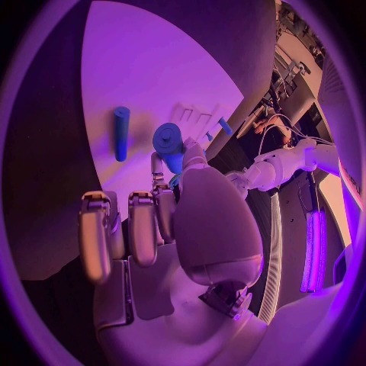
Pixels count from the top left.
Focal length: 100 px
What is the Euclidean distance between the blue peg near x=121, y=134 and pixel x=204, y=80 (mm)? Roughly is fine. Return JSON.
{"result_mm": 123}
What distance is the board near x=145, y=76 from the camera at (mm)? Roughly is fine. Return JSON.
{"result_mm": 70}
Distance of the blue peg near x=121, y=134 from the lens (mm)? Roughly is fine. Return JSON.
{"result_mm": 79}
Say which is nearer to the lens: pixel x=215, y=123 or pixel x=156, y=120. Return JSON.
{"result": "pixel x=156, y=120"}
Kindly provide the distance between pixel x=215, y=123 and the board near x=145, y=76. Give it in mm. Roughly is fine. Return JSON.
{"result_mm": 221}
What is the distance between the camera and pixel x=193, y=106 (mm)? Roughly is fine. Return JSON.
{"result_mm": 139}
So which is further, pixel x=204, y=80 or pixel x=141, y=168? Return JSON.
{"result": "pixel x=141, y=168"}
